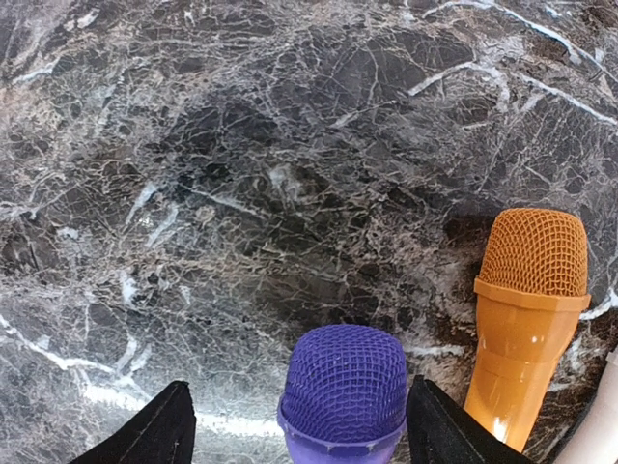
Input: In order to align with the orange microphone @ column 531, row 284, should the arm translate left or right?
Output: Right
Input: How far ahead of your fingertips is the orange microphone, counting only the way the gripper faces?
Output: 0.014 metres
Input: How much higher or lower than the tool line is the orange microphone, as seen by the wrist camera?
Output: Up 0.032 metres
